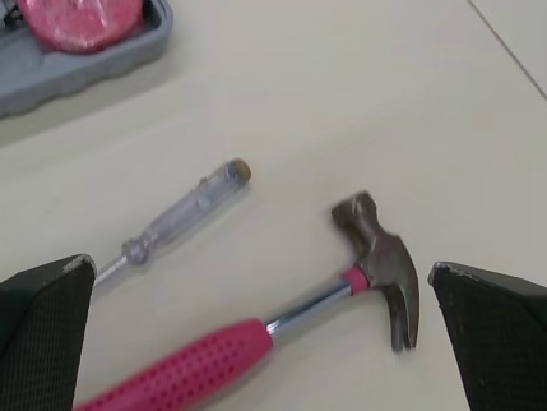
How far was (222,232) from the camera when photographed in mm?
226

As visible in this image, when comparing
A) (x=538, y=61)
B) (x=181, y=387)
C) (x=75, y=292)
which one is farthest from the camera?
(x=538, y=61)

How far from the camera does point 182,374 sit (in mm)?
187

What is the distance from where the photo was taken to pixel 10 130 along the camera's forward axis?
22.0cm

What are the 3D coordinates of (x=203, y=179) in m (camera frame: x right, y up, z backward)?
(-0.033, 0.012, -0.232)

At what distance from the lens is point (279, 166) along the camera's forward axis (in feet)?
0.803

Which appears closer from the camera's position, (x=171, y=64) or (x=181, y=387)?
(x=181, y=387)

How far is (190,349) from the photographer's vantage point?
193 millimetres

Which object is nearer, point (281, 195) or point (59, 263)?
point (59, 263)

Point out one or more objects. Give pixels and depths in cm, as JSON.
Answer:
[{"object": "hammer", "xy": [254, 351], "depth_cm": 19.9}]

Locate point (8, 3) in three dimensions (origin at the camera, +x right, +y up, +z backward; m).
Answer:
(-0.130, 0.099, -0.239)

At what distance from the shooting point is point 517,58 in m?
0.309

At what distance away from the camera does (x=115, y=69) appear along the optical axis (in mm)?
239

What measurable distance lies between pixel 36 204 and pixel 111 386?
0.279ft

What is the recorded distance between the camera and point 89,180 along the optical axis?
22.1cm

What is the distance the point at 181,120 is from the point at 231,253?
0.070m

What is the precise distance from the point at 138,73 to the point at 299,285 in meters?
0.130

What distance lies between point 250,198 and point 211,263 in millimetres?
37
